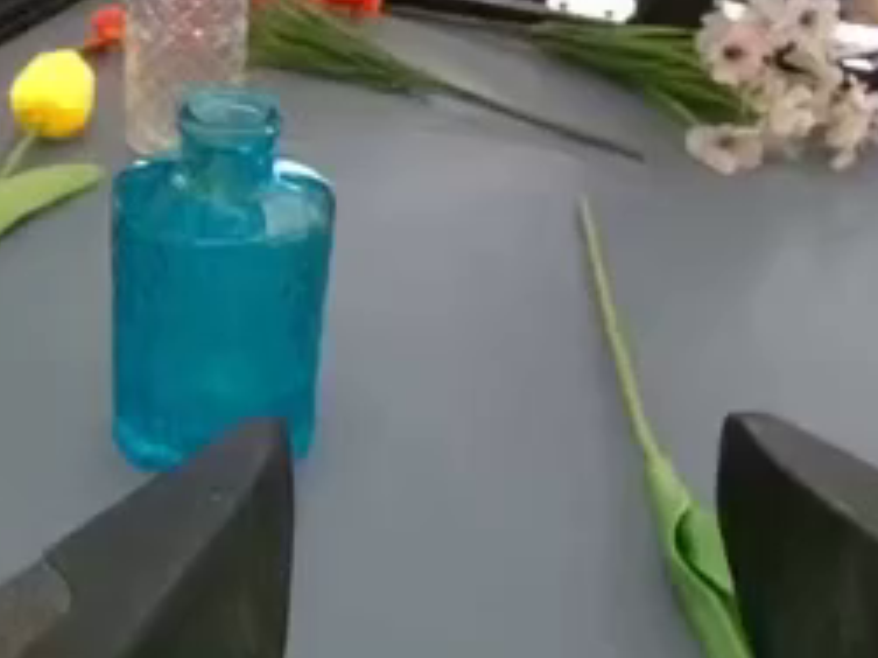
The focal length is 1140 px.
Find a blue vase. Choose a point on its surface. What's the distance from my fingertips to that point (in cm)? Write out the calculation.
Where the fingertips would meet: at (508, 471), depth: about 11.0 cm
Blue vase: at (225, 211), depth: about 30.6 cm
Ahead = object depth - fingertip depth = 30.6 - 11.0 = 19.6 cm
Right of the fingertips: about -5.8 cm
Down from the fingertips: about -3.6 cm
Distance = sqrt(ahead^2 + right^2 + down^2) = sqrt(19.6^2 + (-5.8)^2 + (-3.6)^2) = 20.8 cm
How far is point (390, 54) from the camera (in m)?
0.634
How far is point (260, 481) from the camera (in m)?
0.089
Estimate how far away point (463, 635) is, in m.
0.300
